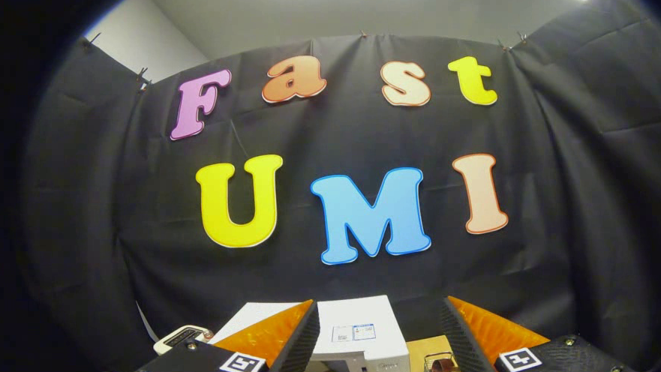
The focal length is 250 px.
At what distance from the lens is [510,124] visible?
73.4 cm

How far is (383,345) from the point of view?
0.336 meters

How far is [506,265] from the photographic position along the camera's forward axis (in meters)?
0.637

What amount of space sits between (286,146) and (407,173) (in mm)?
395

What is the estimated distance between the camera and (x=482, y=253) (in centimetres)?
66.4

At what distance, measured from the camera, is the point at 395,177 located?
737 millimetres

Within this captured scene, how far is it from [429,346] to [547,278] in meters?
0.552

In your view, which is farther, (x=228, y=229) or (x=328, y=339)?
(x=228, y=229)

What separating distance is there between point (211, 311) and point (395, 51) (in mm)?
1304

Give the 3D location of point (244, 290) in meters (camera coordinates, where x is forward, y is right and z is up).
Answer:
(0.673, -0.291, -0.367)

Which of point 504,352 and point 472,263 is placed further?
point 472,263

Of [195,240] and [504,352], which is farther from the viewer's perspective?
[195,240]

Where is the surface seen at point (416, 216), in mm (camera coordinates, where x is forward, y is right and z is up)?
(714, 267, -108)

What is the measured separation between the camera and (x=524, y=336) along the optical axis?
0.205ft

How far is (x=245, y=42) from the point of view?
5.545 ft

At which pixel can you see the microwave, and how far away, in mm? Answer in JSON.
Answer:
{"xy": [365, 347], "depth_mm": 336}

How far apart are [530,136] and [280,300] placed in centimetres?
114.9

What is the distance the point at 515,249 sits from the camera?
649 mm
